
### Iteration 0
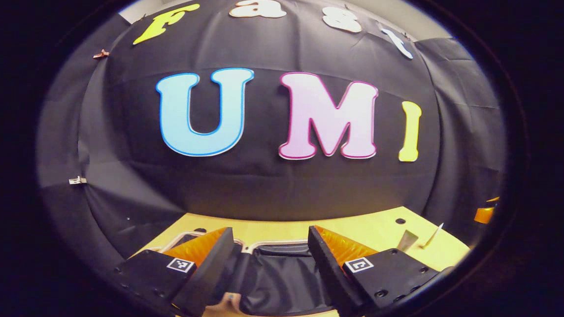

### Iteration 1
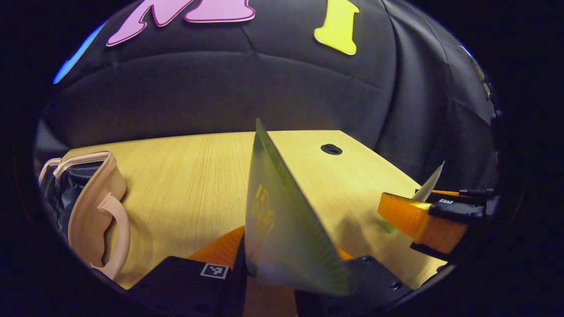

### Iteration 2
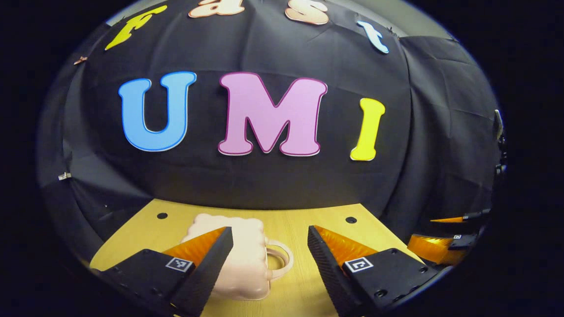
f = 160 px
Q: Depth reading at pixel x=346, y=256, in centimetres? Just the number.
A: 7.8
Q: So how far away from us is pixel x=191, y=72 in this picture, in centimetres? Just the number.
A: 38.3
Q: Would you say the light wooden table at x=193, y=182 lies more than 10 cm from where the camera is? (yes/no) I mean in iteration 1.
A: yes
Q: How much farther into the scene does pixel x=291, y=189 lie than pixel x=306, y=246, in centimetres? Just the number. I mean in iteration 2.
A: 14.3
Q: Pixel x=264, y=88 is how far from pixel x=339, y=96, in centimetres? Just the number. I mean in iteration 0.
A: 24.6
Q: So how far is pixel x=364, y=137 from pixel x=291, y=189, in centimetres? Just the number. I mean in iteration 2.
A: 39.7
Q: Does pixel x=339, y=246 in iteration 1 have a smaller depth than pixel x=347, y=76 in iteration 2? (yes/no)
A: yes
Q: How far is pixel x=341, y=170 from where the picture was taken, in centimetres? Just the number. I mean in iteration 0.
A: 52.1
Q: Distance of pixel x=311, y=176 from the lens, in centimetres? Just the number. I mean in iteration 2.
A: 61.5
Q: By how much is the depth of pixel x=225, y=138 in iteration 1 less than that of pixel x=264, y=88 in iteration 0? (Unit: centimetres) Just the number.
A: 5.9
